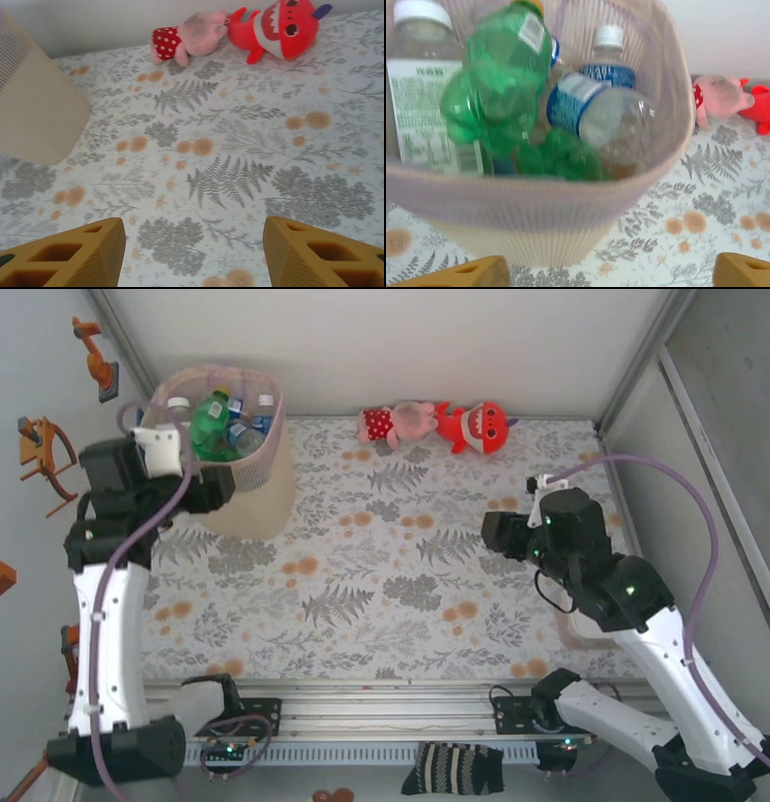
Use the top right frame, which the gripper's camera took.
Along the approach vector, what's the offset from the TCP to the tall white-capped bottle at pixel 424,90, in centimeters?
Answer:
14.2 cm
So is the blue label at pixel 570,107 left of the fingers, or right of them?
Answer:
left
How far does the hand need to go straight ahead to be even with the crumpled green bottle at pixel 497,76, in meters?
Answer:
0.111 m
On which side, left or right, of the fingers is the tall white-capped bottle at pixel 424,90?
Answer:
left
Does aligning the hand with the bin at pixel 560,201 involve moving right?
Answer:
no
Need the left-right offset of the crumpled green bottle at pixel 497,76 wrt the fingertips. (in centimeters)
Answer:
left: 7.2 cm
